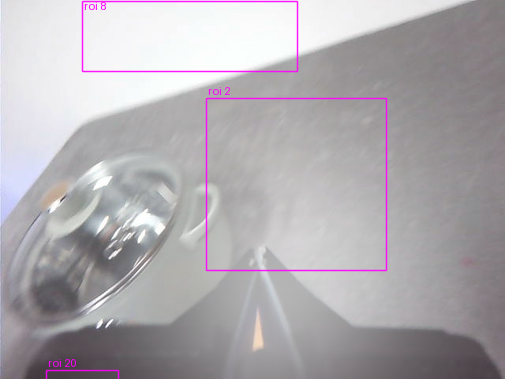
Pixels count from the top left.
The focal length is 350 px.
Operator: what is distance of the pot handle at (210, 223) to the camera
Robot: approx. 36.0 cm
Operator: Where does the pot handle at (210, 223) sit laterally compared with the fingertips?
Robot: 4.9 cm left
